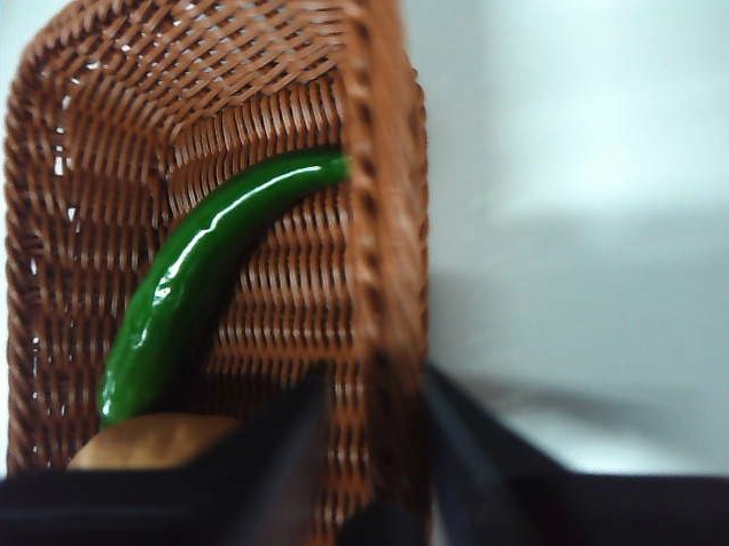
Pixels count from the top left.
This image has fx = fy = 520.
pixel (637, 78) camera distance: 150 mm
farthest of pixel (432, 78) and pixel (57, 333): Pixel (57, 333)
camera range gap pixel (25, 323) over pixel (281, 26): 42 mm
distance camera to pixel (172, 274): 198 mm
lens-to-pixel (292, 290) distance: 204 mm
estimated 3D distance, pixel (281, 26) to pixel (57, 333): 162 mm
